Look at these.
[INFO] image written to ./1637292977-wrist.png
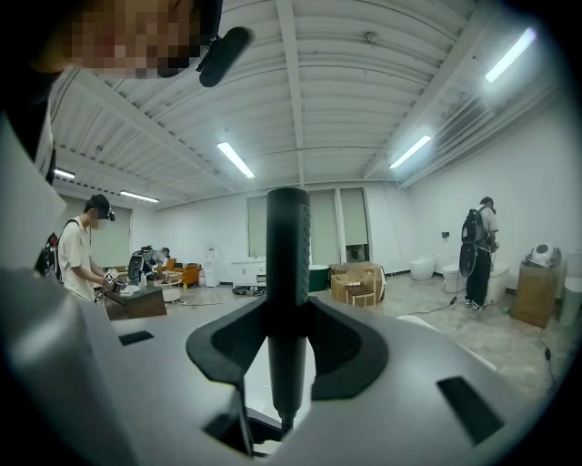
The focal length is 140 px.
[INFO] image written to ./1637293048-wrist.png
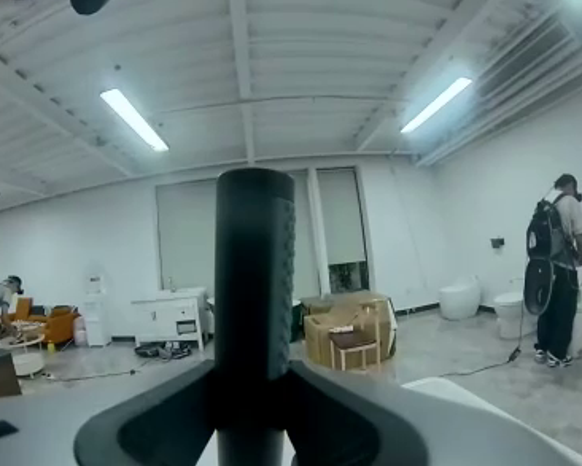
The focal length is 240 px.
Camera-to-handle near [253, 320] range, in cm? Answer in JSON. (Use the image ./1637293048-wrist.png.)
{"value_cm": 10}
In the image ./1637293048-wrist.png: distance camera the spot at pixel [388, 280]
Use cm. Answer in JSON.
{"value_cm": 405}
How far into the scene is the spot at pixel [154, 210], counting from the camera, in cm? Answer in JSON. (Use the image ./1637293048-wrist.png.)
{"value_cm": 370}
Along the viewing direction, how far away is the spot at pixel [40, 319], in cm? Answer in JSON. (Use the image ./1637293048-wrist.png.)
{"value_cm": 277}
